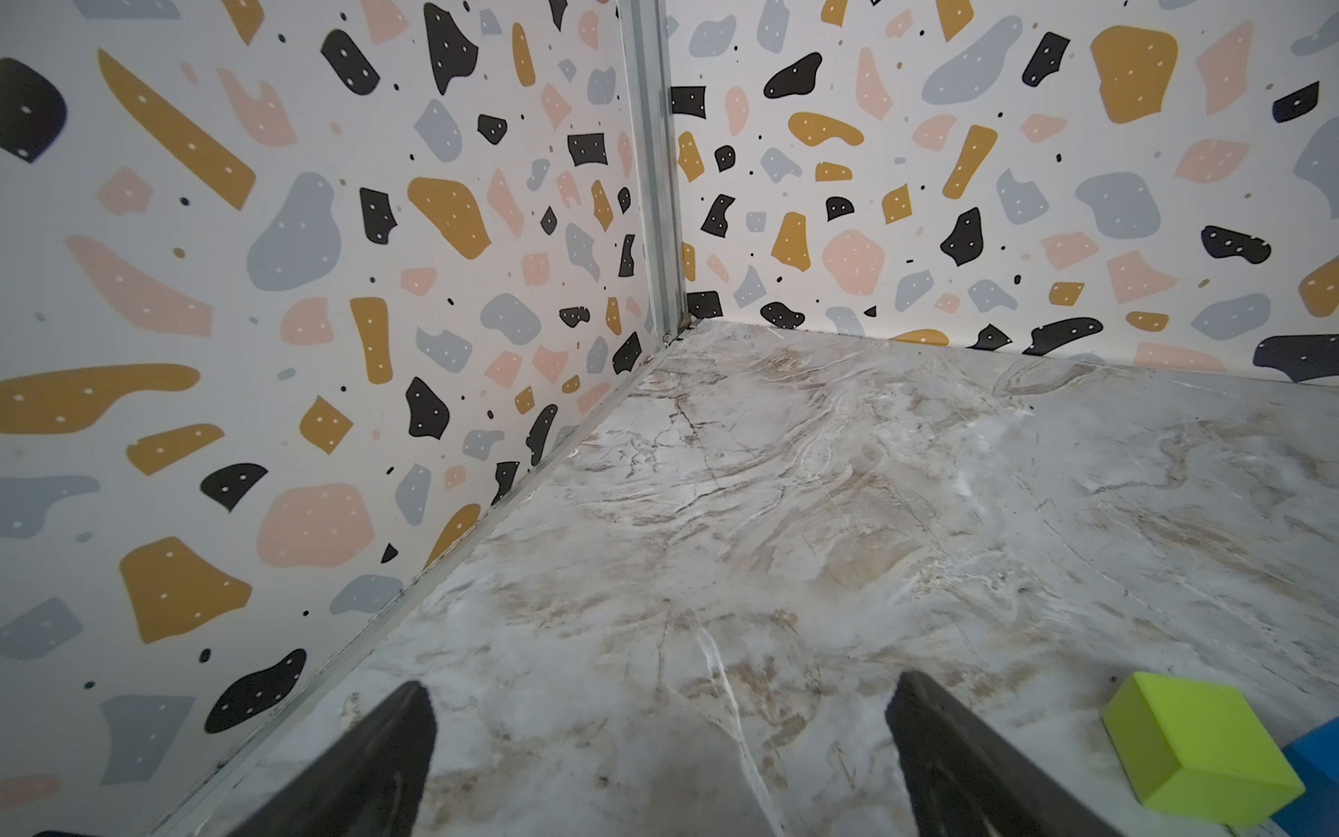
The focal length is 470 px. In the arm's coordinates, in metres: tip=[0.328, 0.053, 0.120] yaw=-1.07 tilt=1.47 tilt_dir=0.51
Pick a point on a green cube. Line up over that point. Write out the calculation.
Green cube: at (1206, 765)
Spot straight below the gripper: below the picture
Gap right in the picture ≈ 0.166 m
Gap up in the picture ≈ 0.018 m
Picture right, in the arm's axes = (cos(yaw), sin(yaw)) = (cos(-1.07), sin(-1.07)) = (0.480, -0.877)
Picture up, in the arm's axes = (-sin(yaw), cos(yaw)) = (0.877, 0.480)
Move = gap right · picture right + gap up · picture up = 0.166 · (0.480, -0.877) + 0.018 · (0.877, 0.480) = (0.095, -0.137) m
Goal = tip + move = (0.328, 0.053) + (0.095, -0.137) = (0.423, -0.084) m
Length of the move = √(0.095² + (-0.137)²) = 0.167 m
Lined up before the move (within 0.02 m)? 0.167 ≥ 0.02, so no
